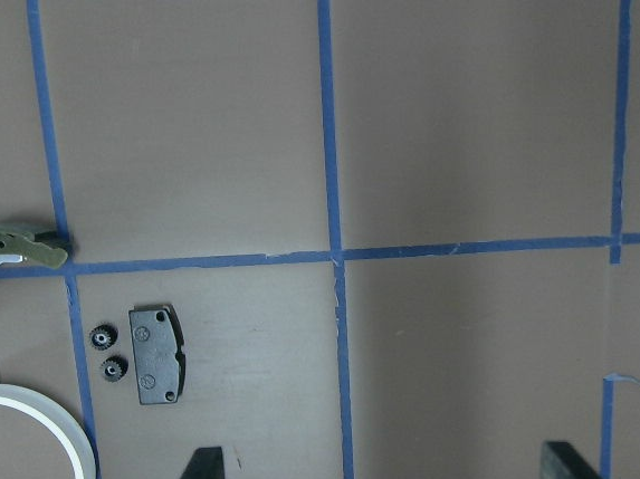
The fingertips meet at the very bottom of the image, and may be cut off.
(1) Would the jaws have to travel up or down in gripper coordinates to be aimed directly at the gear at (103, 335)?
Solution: down
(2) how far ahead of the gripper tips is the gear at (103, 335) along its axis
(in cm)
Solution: 29.8
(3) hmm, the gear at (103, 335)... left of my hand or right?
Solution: left
